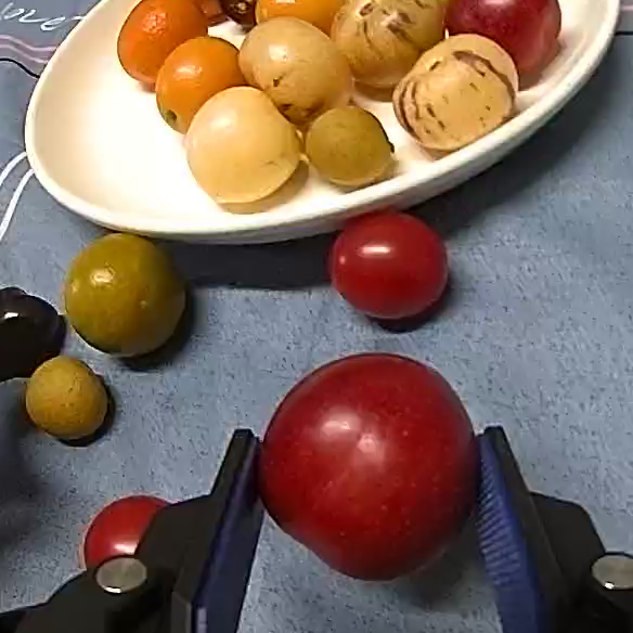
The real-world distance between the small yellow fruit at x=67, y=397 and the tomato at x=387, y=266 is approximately 10.1 cm.
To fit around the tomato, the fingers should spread 3.3 cm.
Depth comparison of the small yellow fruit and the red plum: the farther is the small yellow fruit.
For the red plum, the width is 3.8 cm.
